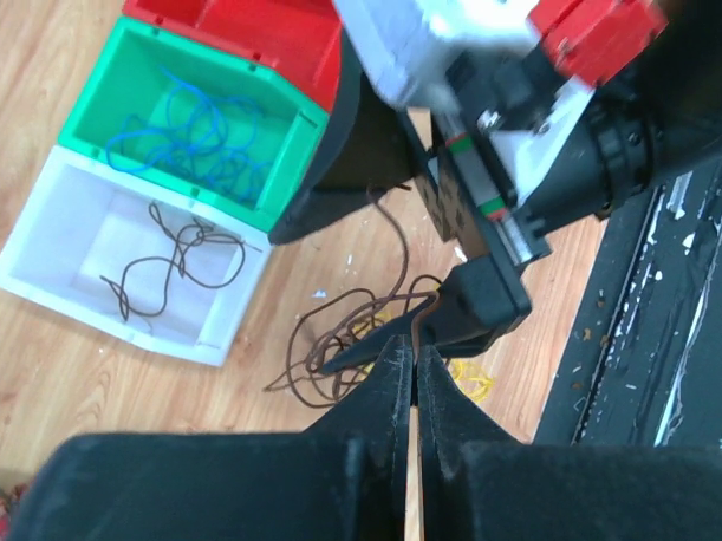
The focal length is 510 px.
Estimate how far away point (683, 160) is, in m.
0.195
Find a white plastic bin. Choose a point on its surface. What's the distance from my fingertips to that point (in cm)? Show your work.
Where the fingertips would meet: pixel (414, 352), depth ≈ 14.9 cm
White plastic bin: pixel (85, 230), depth ≈ 45.8 cm
Forward = object depth - fingertip depth = 45.8 - 14.9 = 30.9 cm
Right of the fingertips ≈ -29.9 cm
Down from the fingertips ≈ -7.1 cm
Total distance = √(forward² + right² + down²) = √(30.9² + (-29.9)² + (-7.1)²) = 43.6 cm
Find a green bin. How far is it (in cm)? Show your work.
Pixel: (151, 62)
Edges: (168, 188), (225, 53)
Span in pixels = √((225 - 168)² + (188 - 53)²) = 147 px
True span ≈ 12.0 cm
Distance = focal length × true span / span in pixels = 510 × 12.0 / 147 = 41.6 cm
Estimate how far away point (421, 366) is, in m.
0.121
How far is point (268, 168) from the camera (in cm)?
47.9
